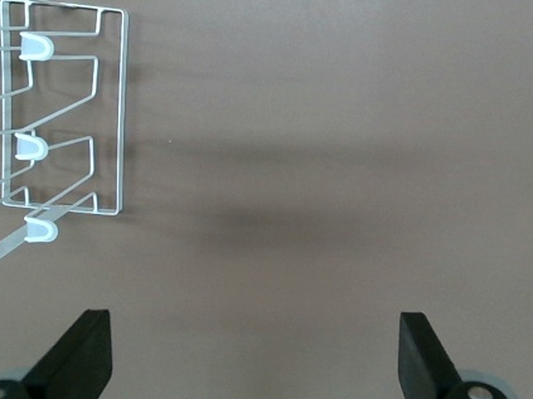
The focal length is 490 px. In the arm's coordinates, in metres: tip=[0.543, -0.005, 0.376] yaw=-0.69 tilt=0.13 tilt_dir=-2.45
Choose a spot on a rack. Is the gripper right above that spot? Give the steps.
Rack: at (28, 44)
Going straight down, the gripper lands at: (287, 118)
Offset right in the image ~ -0.193 m
Offset up in the image ~ 0.088 m
Image right, in the arm's axes = (cos(yaw), sin(yaw)) = (cos(-0.69), sin(-0.69)) = (0.771, -0.637)
Image up, in the arm's axes = (-sin(yaw), cos(yaw)) = (0.637, 0.771)
Move = offset right * image right + offset up * image up = -0.193 * (0.771, -0.637) + 0.088 * (0.637, 0.771) = (-0.093, 0.191) m
Goal = tip + move = (0.543, -0.005) + (-0.093, 0.191) = (0.450, 0.186) m
Distance to move = sqrt((-0.093)**2 + 0.191**2) = 0.212 m
Lined up (within 0.02 m)? 0.212 >= 0.02, so no
